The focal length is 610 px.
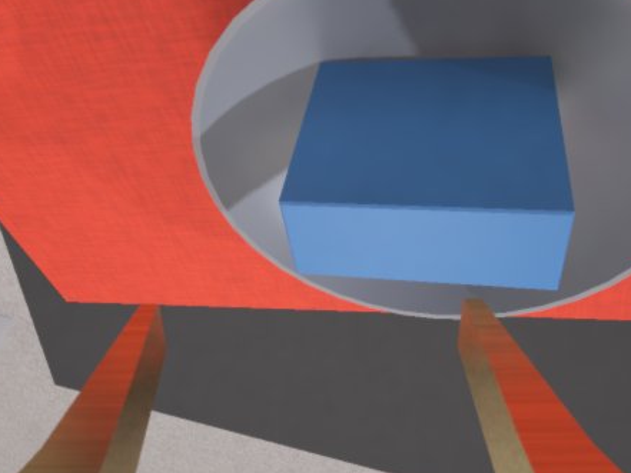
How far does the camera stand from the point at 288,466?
7.995 ft

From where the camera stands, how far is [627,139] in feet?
0.73

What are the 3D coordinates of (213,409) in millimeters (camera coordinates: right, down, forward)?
(-86, 146, 529)

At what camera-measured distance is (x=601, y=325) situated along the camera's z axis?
1.125 ft

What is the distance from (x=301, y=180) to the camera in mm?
192

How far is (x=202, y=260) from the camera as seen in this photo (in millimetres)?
365

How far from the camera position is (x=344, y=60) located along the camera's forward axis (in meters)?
0.24

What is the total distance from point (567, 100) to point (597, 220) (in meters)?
0.05

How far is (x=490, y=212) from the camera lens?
0.17 metres

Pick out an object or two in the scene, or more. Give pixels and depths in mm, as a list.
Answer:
- bowl (474,9): 210 mm
- box (431,173): 186 mm

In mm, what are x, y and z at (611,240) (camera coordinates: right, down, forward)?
(112, 1, 239)

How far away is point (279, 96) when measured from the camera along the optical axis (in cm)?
24.1
